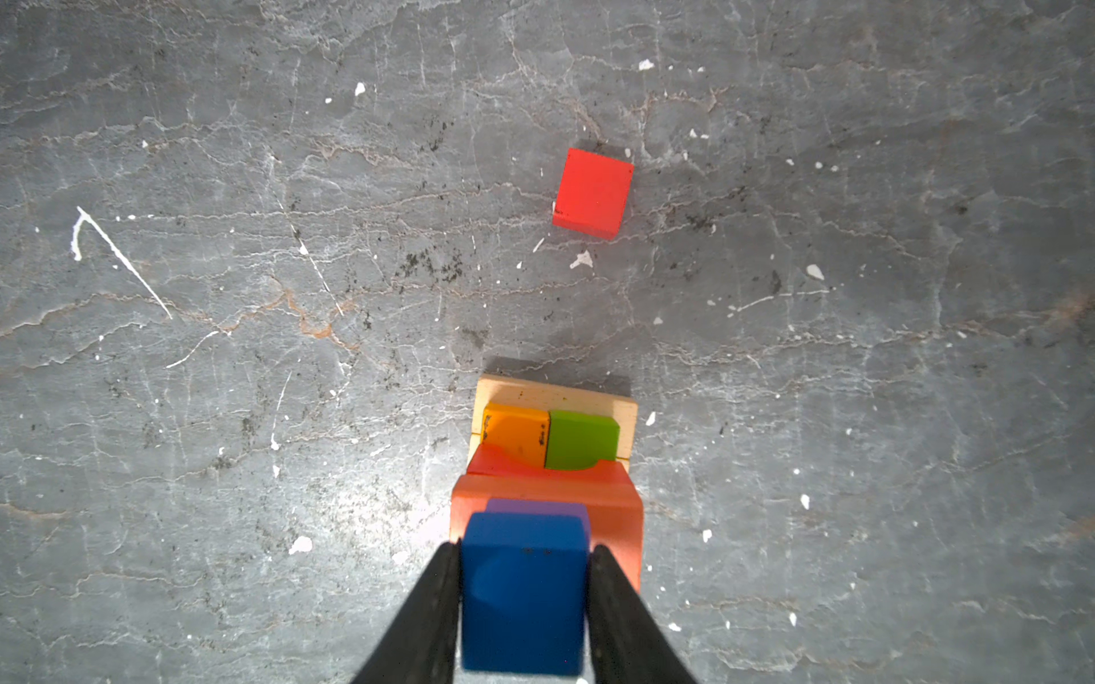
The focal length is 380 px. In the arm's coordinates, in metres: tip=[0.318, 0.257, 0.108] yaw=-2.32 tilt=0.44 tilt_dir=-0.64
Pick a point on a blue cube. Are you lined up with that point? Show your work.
Blue cube: at (522, 554)
Going straight down, the gripper lands at: (519, 562)
Gap right in the picture ≈ 0.002 m
Gap up in the picture ≈ 0.006 m
Picture right, in the arm's axes = (cos(yaw), sin(yaw)) = (cos(-2.32), sin(-2.32)) = (-0.681, -0.732)
Picture up, in the arm's axes = (-sin(yaw), cos(yaw)) = (0.732, -0.681)
Move = gap right * picture right + gap up * picture up = 0.002 * (-0.681, -0.732) + 0.006 * (0.732, -0.681) = (0.003, -0.006) m
Target = tip + move = (0.318, 0.257) + (0.003, -0.006) = (0.321, 0.251) m
Length of the move = sqrt(0.003^2 + (-0.006)^2) = 0.007 m
Lined up (within 0.02 m)? 0.007 < 0.02, so yes
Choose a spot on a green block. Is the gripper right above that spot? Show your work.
Green block: at (583, 438)
Going straight down, the gripper lands at: (519, 562)
Gap right in the picture ≈ 0.024 m
Gap up in the picture ≈ 0.010 m
Picture right, in the arm's axes = (cos(yaw), sin(yaw)) = (cos(-2.32), sin(-2.32)) = (-0.681, -0.732)
Picture up, in the arm's axes = (-sin(yaw), cos(yaw)) = (0.732, -0.681)
Move = gap right * picture right + gap up * picture up = 0.024 * (-0.681, -0.732) + 0.010 * (0.732, -0.681) = (-0.009, -0.024) m
Target = tip + move = (0.318, 0.257) + (-0.009, -0.024) = (0.309, 0.233) m
Length of the move = sqrt((-0.009)^2 + (-0.024)^2) = 0.026 m
Lined up (within 0.02 m)? 0.026 >= 0.02, so no
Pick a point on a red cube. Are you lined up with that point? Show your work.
Red cube: at (595, 186)
Going straight down, the gripper lands at: (519, 562)
Gap right in the picture ≈ 0.030 m
Gap up in the picture ≈ 0.113 m
Picture right, in the arm's axes = (cos(yaw), sin(yaw)) = (cos(-2.32), sin(-2.32)) = (-0.681, -0.732)
Picture up, in the arm's axes = (-sin(yaw), cos(yaw)) = (0.732, -0.681)
Move = gap right * picture right + gap up * picture up = 0.030 * (-0.681, -0.732) + 0.113 * (0.732, -0.681) = (0.062, -0.099) m
Target = tip + move = (0.318, 0.257) + (0.062, -0.099) = (0.380, 0.158) m
Length of the move = sqrt(0.062^2 + (-0.099)^2) = 0.117 m
Lined up (within 0.02 m)? 0.117 >= 0.02, so no
